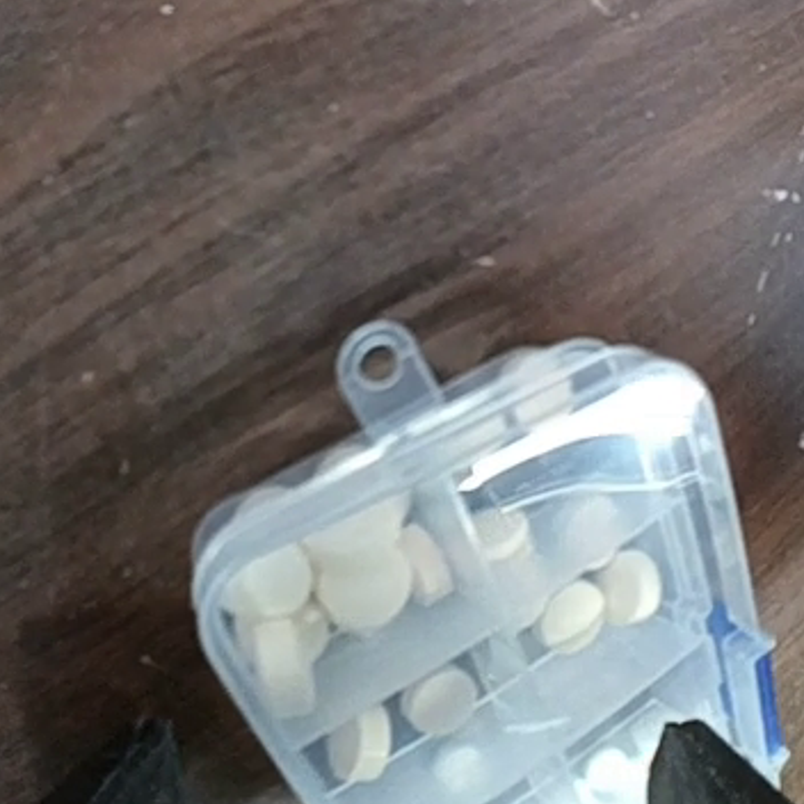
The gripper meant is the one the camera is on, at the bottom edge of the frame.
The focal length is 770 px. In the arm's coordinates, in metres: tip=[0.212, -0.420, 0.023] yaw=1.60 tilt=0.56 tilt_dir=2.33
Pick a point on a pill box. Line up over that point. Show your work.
Pill box: at (528, 597)
Going straight down, the gripper lands at: (417, 766)
Offset right in the picture ≈ 0.015 m
Offset up in the picture ≈ 0.024 m
Picture right, in the arm's axes = (cos(yaw), sin(yaw)) = (cos(1.60), sin(1.60)) = (-0.029, 1.000)
Picture up, in the arm's axes = (-sin(yaw), cos(yaw)) = (-1.000, -0.029)
Move = offset right · picture right + offset up · picture up = 0.015 · (-0.029, 1.000) + 0.024 · (-1.000, -0.029) = (-0.024, 0.014) m
Goal = tip + move = (0.212, -0.420) + (-0.024, 0.014) = (0.188, -0.406) m
Length of the move = √((-0.024)² + 0.014²) = 0.028 m
Lined up already (within 0.02 m)? 0.028 ≥ 0.02, so no
